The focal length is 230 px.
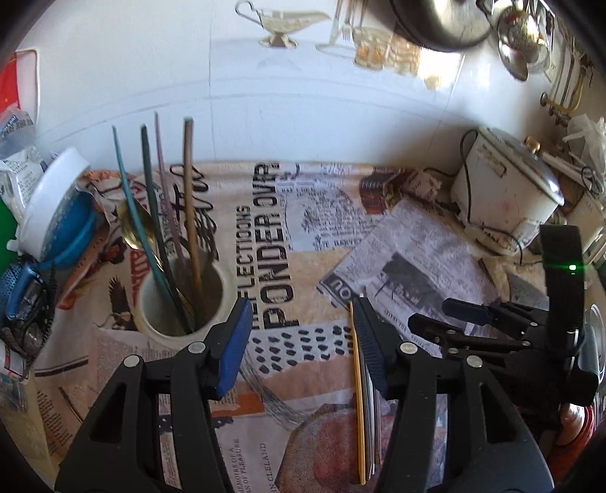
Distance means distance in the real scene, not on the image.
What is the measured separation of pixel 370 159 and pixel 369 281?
256 mm

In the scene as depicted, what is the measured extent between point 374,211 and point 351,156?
0.115m

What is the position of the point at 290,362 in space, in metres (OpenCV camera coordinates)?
(-0.015, 0.131, 0.235)

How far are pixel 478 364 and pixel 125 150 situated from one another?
49.1 cm

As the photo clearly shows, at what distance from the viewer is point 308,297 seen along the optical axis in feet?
0.955

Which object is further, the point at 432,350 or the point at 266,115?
the point at 266,115

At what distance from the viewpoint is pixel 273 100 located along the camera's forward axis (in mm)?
312

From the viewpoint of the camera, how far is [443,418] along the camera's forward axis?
19.3 cm

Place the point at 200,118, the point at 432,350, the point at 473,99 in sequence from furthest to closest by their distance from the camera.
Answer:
the point at 473,99, the point at 200,118, the point at 432,350

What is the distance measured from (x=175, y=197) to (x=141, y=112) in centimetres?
17.2

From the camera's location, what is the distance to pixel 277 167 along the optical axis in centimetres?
37.1

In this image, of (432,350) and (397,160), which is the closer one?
(432,350)

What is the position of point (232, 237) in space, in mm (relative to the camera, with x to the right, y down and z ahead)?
(-106, -11, 337)

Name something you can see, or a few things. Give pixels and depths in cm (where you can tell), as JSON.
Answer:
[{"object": "loose sticks", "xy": [364, 410], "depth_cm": 20.4}, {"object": "white rice cooker", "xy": [508, 201]}, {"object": "white cup", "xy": [227, 288], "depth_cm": 18.5}, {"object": "white lid", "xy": [45, 200]}, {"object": "gold spoon", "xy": [130, 229], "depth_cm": 16.0}]

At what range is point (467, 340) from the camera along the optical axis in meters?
0.123

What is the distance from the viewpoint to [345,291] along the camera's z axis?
0.303 meters

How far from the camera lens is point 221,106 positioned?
0.979ft

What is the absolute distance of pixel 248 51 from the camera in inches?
9.40
